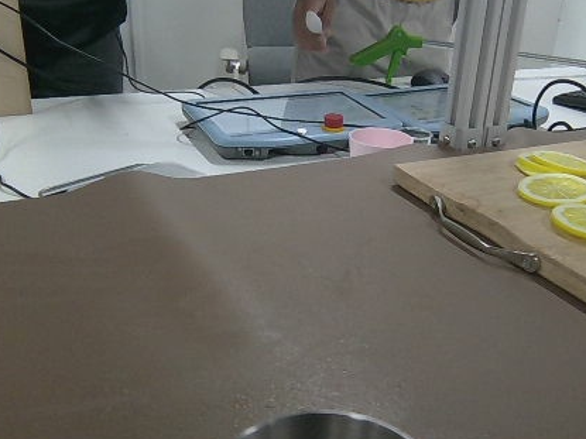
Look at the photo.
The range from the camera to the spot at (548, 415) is 30.8 centimetres.
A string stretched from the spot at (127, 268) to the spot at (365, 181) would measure 23.9 centimetres.
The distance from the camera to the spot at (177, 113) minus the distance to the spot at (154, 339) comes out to 76.9 centimetres.
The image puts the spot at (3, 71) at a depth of 104.0 centimetres.
